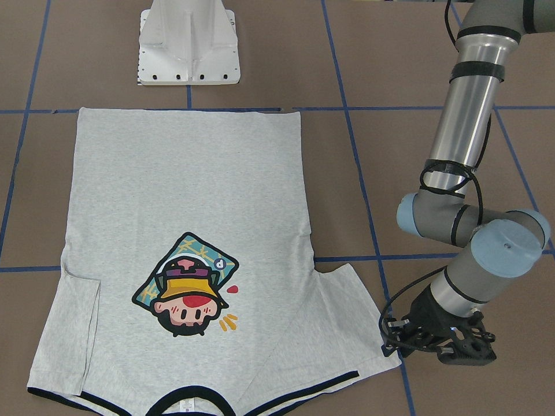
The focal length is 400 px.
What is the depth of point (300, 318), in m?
0.790
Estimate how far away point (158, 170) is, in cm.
92.1
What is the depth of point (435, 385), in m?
0.754
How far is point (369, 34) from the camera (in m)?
1.139
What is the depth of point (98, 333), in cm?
76.3
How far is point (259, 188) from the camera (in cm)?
91.2
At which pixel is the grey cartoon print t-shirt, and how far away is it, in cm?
(189, 282), 81.3 cm
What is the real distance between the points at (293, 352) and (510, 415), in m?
0.417
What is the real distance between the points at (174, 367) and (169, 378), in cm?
2.1
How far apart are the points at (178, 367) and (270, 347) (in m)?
0.180
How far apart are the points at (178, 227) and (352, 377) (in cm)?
45.0
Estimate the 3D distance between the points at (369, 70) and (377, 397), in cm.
81.0
